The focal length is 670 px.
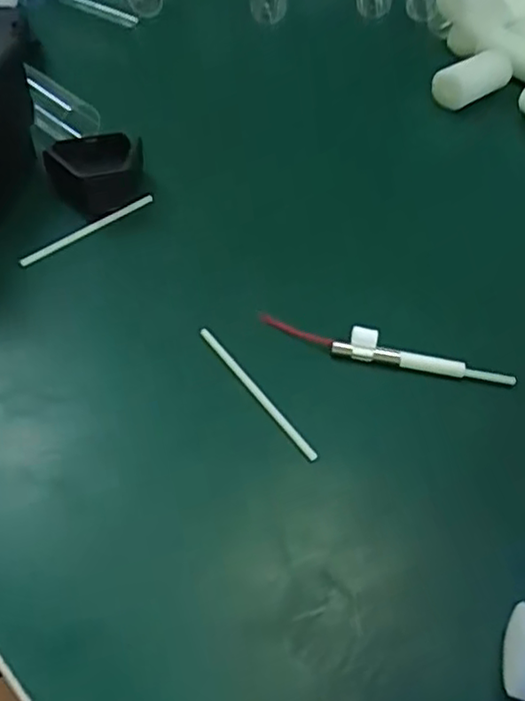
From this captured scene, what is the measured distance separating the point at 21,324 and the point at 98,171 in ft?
0.219

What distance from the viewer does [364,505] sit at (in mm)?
248

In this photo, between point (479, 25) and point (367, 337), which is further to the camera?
point (479, 25)

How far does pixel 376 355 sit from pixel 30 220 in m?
0.141

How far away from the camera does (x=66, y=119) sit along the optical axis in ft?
0.954

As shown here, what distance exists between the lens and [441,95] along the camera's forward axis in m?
0.338

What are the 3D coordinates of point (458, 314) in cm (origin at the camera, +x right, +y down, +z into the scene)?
(9.2, -1.7, 31.6)

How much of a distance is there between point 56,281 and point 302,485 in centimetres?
12.2

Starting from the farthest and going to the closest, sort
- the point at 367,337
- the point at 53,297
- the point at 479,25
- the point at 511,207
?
the point at 479,25, the point at 511,207, the point at 53,297, the point at 367,337

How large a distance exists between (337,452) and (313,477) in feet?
0.044

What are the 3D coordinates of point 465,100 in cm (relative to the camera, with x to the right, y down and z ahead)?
(10.3, -12.7, 33.8)

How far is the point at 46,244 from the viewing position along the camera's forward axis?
0.820 feet

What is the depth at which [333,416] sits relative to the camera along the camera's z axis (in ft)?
0.796

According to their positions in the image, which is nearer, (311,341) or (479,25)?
(311,341)

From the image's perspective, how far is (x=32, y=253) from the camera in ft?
0.810

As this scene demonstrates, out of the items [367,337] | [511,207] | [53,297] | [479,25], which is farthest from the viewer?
[479,25]

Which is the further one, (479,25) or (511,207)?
(479,25)

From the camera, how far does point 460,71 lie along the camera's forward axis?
1.096ft

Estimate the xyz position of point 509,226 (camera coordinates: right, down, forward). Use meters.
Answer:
(0.117, -0.059, 0.318)

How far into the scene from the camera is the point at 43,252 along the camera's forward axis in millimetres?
250

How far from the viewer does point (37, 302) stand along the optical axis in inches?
10.13

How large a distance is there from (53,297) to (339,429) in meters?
0.121

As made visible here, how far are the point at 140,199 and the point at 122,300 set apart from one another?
0.042 m
